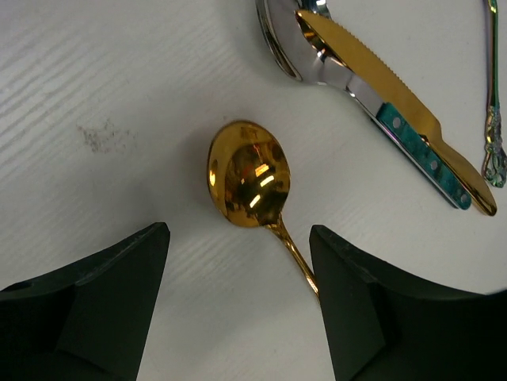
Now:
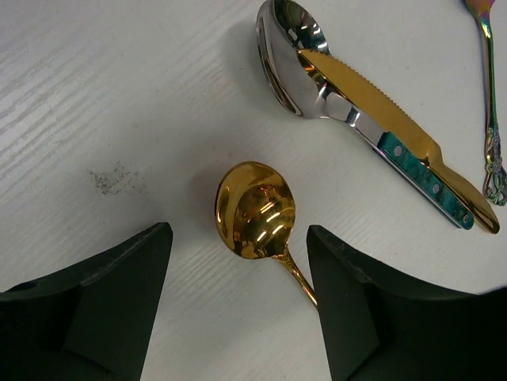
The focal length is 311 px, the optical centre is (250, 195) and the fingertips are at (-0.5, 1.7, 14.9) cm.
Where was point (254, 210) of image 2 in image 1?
[247, 171]
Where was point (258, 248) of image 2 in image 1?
[251, 213]
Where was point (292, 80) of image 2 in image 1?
[290, 43]
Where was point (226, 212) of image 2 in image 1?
[218, 170]
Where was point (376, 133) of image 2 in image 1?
[375, 104]
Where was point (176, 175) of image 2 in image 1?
[168, 136]
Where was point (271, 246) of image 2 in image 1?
[264, 213]
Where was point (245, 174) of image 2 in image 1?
[238, 132]
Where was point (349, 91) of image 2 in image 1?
[348, 58]
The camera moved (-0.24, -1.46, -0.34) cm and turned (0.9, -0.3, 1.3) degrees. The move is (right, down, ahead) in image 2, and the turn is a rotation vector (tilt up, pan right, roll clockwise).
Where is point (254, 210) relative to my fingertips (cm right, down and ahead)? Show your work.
In image 1: (247, 171)
Lens distortion: small
Corrected for the turn = (247, 171) rotated by (-0.9, 0.3, -1.3) degrees = (248, 176)
Parallax in y = 176 - 210 = -34 px
Pixels from centre = 176 - 195 = -19 px
Depth = (focal length * move down - pixels from centre * move ahead) / parallax = (311 * (-1.46) - (-19) * (-0.34)) / (-34) = (-454.06 - 6.46) / (-34) = -460.52 / (-34) = 13.5 cm
Right of the camera = (x - centre x) * depth / focal length = (254 - 250) * 13.5 / 311 = 0.2 cm
Down from the camera = (y - centre y) * depth / focal length = (210 - 195) * 13.5 / 311 = 0.7 cm
Offset = (right, down, depth) - fingertips = (0.2, 0.7, 13.5) - (-0.5, 1.7, 14.9) = (0.7, -1.0, -1.4) cm
Between the fingers? maybe
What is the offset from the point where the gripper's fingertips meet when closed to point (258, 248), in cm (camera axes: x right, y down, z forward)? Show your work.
In image 1: (251, 213)
Lens distortion: small
Corrected for the turn = (251, 213) rotated by (-0.9, 0.3, -1.3) degrees = (253, 218)
Parallax in y = 218 - 248 = -30 px
Pixels from centre = 218 - 195 = 23 px
Depth = (focal length * move down - pixels from centre * move ahead) / parallax = (311 * (-1.46) - 23 * (-0.34)) / (-30) = (-454.06 - (-7.82)) / (-30) = -446.24 / (-30) = 14.9 cm
Right of the camera = (x - centre x) * depth / focal length = (258 - 250) * 14.9 / 311 = 0.4 cm
Down from the camera = (y - centre y) * depth / focal length = (248 - 195) * 14.9 / 311 = 2.5 cm
Offset = (right, down, depth) - fingertips = (0.4, 2.5, 14.9) - (-0.5, 1.7, 14.9) = (0.9, 0.8, 0.0) cm
Between the fingers? yes
